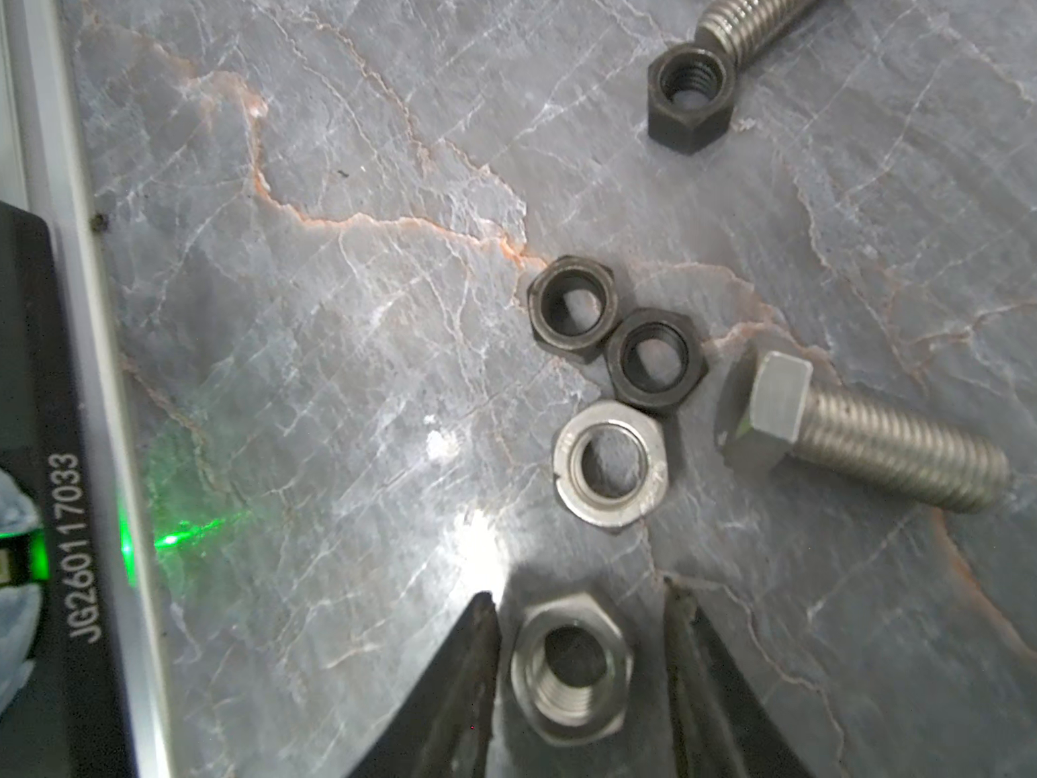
If a cursor moved straight across the picture from right to left, would it pass the silver screw at (782, 415) before the silver nut at (571, 715)? Answer: yes
If the silver screw at (782, 415) and the silver nut at (571, 715) were accidentally swapped, on which side of the silver nut at (571, 715) would the silver screw at (782, 415) then be, right or left? Answer: left
Trimming the picture strip by strip from its top, does the black nut at (688, 76) survive longer than the silver screw at (782, 415)? Answer: no
